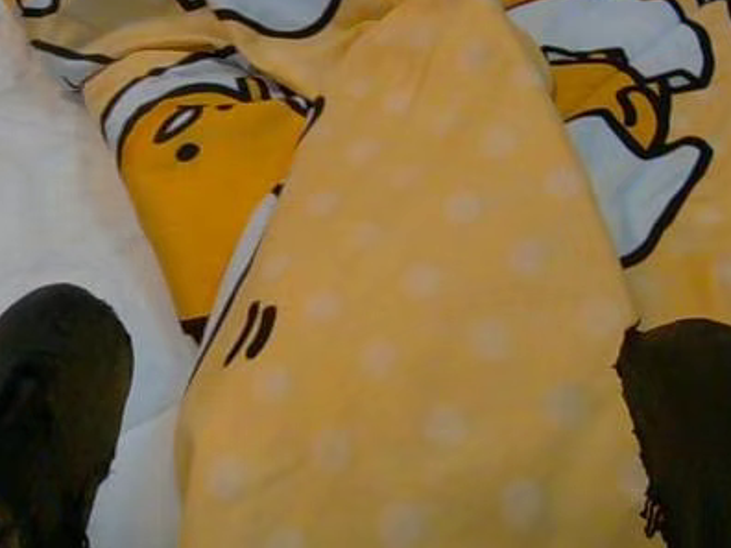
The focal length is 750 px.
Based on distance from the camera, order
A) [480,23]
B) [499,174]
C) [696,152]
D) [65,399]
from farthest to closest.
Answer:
[696,152]
[480,23]
[499,174]
[65,399]

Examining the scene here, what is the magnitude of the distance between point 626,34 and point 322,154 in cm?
22.9

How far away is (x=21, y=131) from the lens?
444 mm

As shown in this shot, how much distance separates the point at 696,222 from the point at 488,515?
0.175 meters

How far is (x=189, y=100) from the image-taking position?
365 mm

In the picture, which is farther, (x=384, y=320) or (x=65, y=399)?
(x=384, y=320)

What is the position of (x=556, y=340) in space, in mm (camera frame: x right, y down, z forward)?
(52, 18, 209)

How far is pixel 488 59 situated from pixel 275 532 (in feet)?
0.585

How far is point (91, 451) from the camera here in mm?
85

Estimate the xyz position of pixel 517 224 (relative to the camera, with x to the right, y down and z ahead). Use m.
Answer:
(0.045, -0.015, 0.230)

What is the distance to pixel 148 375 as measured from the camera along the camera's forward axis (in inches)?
11.82

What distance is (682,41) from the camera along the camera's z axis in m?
0.404

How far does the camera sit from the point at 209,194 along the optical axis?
321mm

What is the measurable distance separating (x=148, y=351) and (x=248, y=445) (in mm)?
116

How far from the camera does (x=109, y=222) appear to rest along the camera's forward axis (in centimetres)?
36.6

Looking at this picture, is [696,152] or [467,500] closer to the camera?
[467,500]

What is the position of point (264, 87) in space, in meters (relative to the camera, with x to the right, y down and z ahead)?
(-0.052, -0.095, 0.383)

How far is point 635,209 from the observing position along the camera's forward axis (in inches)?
12.49

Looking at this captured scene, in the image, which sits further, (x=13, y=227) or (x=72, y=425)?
(x=13, y=227)

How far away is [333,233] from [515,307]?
0.064 m

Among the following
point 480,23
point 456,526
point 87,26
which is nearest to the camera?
point 456,526

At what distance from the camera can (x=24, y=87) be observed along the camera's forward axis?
0.488 metres

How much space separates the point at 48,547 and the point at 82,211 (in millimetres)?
332
